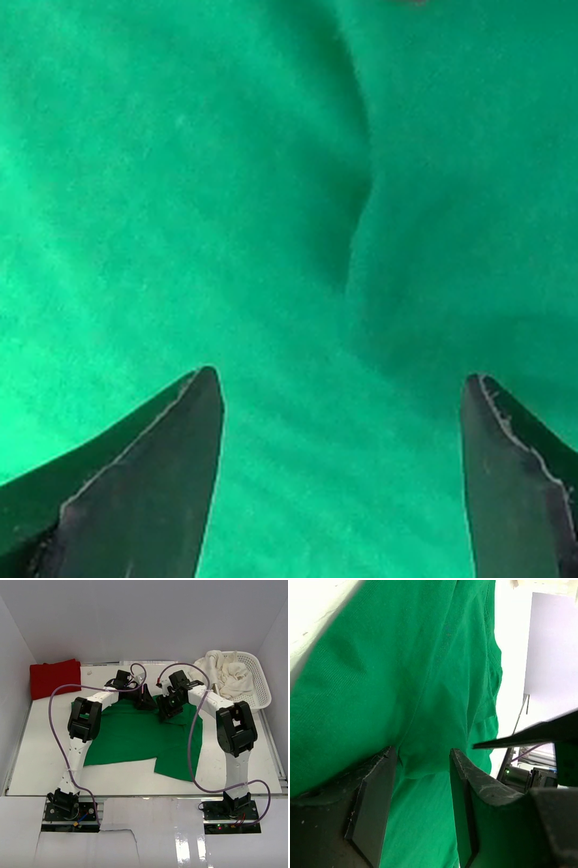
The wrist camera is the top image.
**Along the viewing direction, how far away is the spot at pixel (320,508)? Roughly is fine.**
Roughly 20 cm.

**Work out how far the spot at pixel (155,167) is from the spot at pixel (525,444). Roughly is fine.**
That's roughly 11 cm.

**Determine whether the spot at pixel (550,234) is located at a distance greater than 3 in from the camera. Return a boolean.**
True

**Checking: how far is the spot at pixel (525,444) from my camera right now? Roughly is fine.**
Roughly 11 cm from the viewpoint.

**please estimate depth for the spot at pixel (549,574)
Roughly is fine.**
I'd say 8 cm.

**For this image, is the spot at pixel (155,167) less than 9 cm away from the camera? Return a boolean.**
False

